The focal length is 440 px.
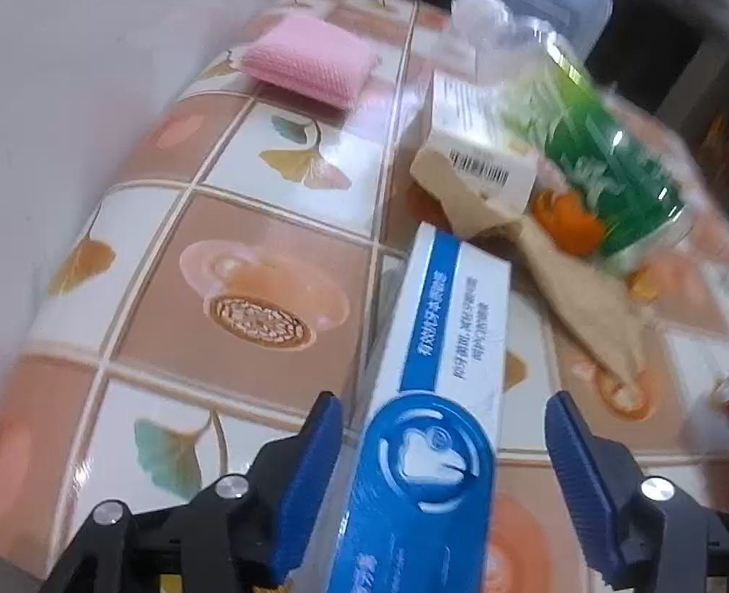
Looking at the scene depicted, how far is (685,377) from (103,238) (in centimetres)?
33.1

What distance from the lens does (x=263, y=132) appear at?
24.4 centimetres

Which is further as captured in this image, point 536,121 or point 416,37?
point 416,37

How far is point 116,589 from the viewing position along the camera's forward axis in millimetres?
51

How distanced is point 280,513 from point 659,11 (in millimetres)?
1610

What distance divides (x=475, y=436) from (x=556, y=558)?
80 mm

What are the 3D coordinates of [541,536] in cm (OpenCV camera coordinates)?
(6.8, 9.8, 14.9)

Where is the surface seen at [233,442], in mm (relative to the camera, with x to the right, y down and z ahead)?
(-46, 49, 140)

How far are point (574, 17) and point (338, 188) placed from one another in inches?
8.26

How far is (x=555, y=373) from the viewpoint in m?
0.200

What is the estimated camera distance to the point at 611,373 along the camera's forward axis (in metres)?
0.208

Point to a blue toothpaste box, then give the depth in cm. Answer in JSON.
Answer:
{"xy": [432, 388], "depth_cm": 13.3}

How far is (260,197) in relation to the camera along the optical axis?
0.213m

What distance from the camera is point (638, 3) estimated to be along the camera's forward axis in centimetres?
97.0

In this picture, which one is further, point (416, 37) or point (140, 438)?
point (416, 37)

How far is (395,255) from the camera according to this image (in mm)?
217

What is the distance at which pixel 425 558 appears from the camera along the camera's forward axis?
0.097 m

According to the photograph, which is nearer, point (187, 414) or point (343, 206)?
point (187, 414)
